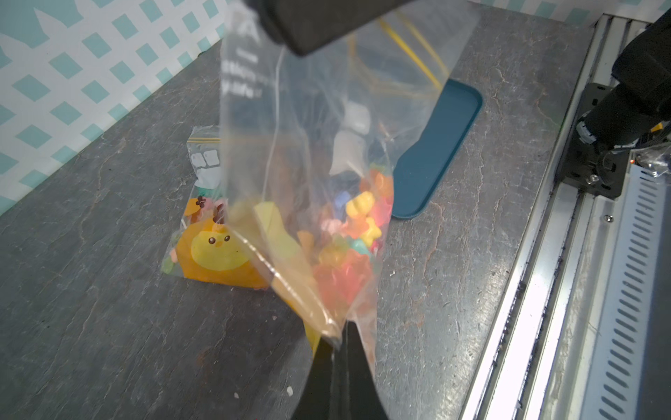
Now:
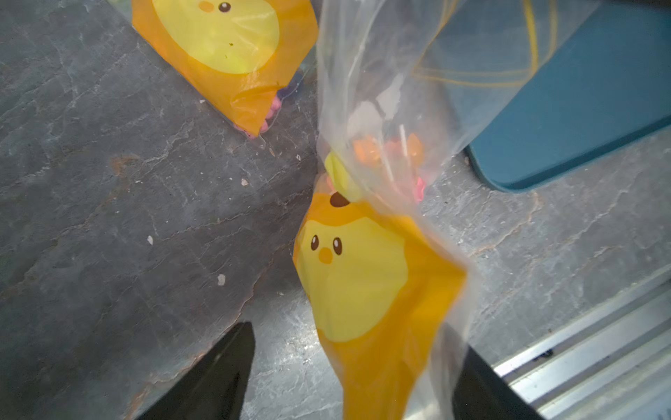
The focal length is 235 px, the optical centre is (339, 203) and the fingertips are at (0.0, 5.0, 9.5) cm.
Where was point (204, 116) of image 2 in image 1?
[236, 295]
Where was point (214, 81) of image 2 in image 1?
[234, 274]
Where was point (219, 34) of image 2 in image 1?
[230, 251]
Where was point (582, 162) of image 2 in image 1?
[445, 170]
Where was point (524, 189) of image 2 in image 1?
[424, 207]
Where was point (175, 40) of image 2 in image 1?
[208, 268]
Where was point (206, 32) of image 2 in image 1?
[223, 254]
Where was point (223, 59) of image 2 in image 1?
[235, 260]
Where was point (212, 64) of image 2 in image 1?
[231, 267]
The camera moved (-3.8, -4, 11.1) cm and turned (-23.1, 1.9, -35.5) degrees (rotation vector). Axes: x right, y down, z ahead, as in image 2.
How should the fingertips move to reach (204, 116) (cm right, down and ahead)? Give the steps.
Same point in image 1: (236, 295)
Lens distortion: small, but non-square pixels can throw off triangulation
Depth ≈ 18.6 cm
Right of the camera ≈ -10.7 cm
Down from the camera ≈ -6.5 cm
From the fingertips = (right, down, depth) - fingertips = (-10.7, -6.5, 18.6) - (0.0, 5.0, 9.5) = (-10.7, -11.5, 9.1) cm
Would the fingertips close on that exact spot? no
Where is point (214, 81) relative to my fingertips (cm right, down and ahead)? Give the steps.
Same point in image 1: (234, 274)
Lens distortion: small, but non-square pixels can throw off triangulation
Depth ≈ 15.9 cm
Right of the camera ≈ -8.5 cm
Down from the camera ≈ -7.8 cm
From the fingertips = (right, down, depth) - fingertips = (-8.5, -7.8, 15.9) - (0.0, 5.0, 9.5) = (-8.5, -12.8, 6.4) cm
Would the fingertips close on that exact spot? no
